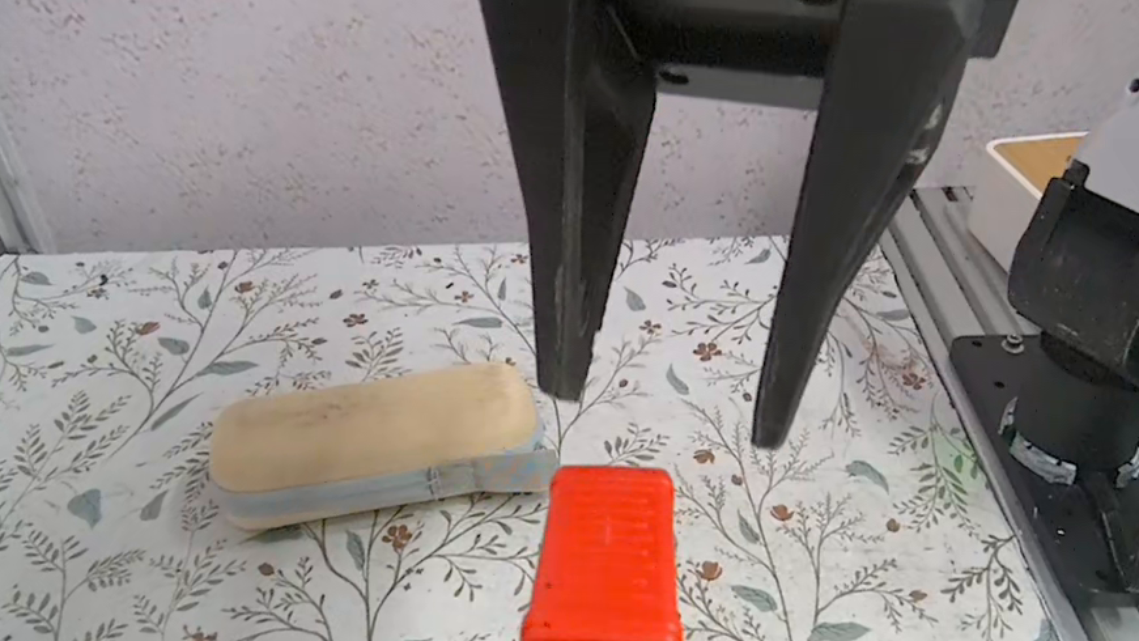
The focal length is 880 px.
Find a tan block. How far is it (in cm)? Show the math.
Location: (374, 449)
Endpoints: (209, 467), (545, 422)
Size in the image = √((545 - 209)² + (467 - 422)²) = 339 px
True size ≈ 17.5 cm
Distance = focal length × true size / size in the image = 880 × 17.5 / 339 = 45.4 cm
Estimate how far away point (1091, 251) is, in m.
0.396
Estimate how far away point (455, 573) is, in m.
0.451
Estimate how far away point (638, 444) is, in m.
0.515
